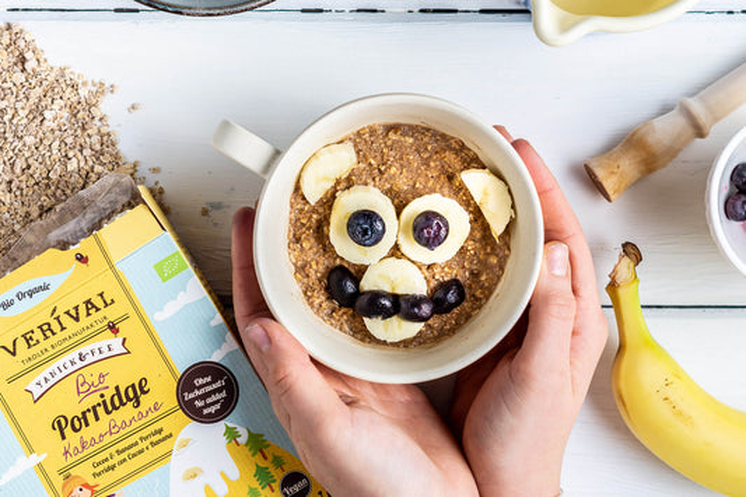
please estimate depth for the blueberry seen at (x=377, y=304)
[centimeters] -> 41.5
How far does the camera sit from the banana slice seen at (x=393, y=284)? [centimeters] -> 42.3
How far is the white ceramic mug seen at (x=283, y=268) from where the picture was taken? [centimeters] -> 42.9
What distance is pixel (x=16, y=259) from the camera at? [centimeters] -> 46.4
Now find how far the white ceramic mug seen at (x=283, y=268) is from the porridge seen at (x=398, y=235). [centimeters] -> 4.7
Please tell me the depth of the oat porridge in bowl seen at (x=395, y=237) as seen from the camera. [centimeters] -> 42.3
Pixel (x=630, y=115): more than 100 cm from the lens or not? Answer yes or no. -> no
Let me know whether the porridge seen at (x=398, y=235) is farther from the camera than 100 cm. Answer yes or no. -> no
